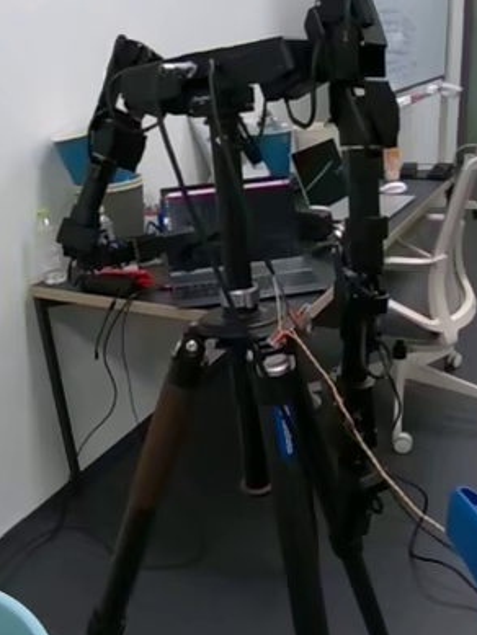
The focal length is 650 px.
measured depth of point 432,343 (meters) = 2.07
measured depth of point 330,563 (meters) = 1.68
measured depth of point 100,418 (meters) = 2.08
